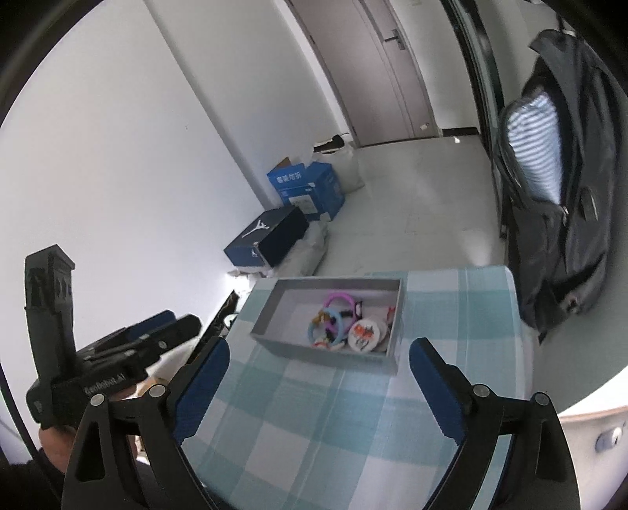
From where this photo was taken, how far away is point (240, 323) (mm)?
409
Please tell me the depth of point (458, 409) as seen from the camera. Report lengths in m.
0.061
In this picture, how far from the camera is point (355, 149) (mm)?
2158
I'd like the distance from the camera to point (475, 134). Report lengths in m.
1.538
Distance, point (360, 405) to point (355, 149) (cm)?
237.3
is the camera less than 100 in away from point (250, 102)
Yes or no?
Yes.
